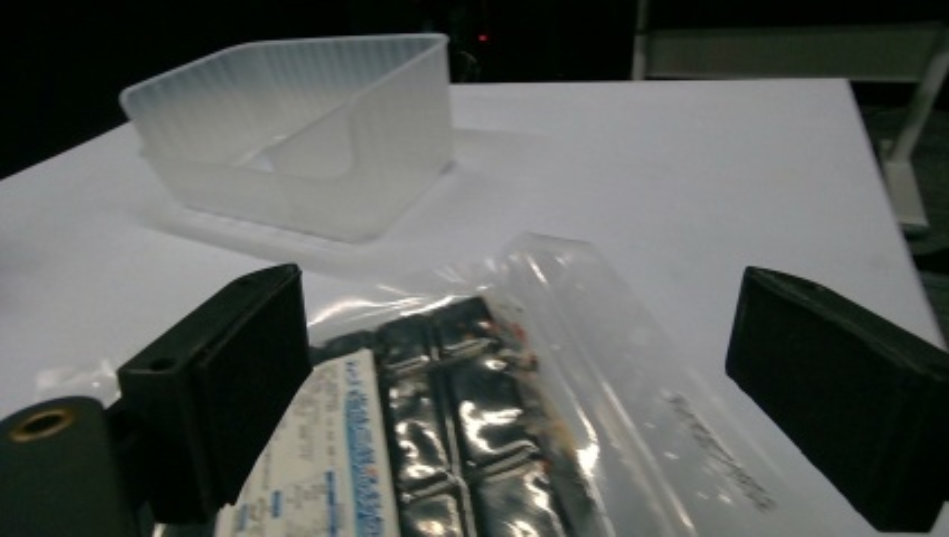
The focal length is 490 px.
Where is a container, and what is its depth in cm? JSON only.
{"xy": [294, 164], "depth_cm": 31.5}
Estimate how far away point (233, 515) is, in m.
0.17
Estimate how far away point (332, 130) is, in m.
0.34
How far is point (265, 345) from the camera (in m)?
0.08
